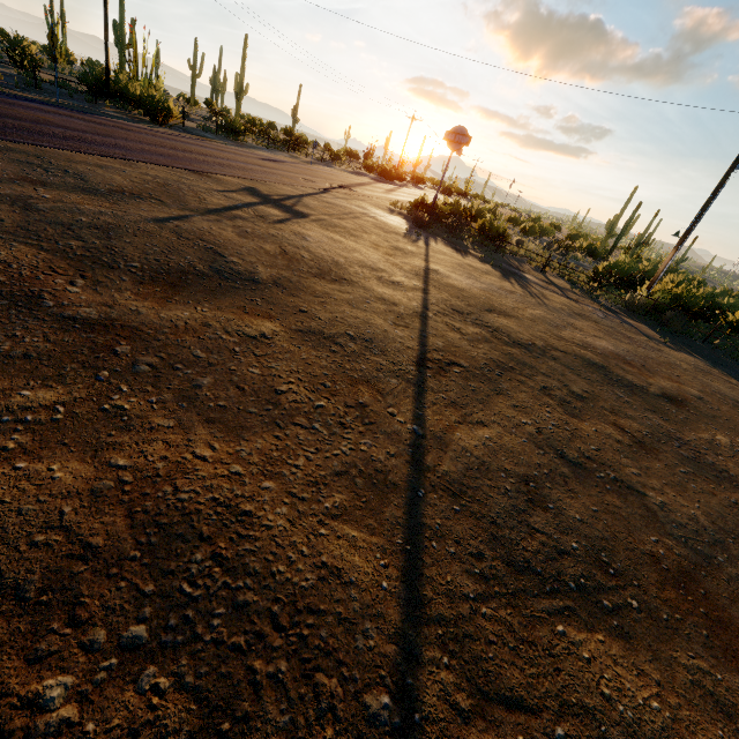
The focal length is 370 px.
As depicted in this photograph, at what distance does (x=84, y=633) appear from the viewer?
1890 millimetres

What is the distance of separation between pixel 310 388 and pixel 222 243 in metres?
4.29

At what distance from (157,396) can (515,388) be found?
197 inches

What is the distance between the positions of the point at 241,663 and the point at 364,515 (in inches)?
51.2

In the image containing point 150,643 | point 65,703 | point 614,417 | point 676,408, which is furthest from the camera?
point 676,408

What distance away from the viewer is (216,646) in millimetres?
2016

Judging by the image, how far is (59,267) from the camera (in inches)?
180

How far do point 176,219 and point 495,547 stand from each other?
773cm

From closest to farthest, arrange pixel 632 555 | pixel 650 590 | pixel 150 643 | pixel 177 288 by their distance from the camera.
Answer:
1. pixel 150 643
2. pixel 650 590
3. pixel 632 555
4. pixel 177 288

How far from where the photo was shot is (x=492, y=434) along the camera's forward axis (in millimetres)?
4598

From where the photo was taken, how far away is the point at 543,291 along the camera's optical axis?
13844 mm

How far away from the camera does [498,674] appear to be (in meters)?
2.34

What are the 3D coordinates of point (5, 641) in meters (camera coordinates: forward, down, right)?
(1.77, 1.31, -1.75)

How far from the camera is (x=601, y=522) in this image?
153 inches

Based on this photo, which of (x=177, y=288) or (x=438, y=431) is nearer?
(x=438, y=431)

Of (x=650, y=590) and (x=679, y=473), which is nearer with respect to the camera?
(x=650, y=590)

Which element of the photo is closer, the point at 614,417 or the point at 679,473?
the point at 679,473

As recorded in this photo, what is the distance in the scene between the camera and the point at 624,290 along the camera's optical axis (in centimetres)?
2069

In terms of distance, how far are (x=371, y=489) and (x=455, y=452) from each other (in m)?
1.23

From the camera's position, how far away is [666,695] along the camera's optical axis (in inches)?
101

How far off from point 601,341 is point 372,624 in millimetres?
10275

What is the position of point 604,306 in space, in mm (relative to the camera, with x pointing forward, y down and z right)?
(15695, -2673, 9981)

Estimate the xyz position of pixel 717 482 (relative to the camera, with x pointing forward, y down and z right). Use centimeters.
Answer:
(545, 166, 514)
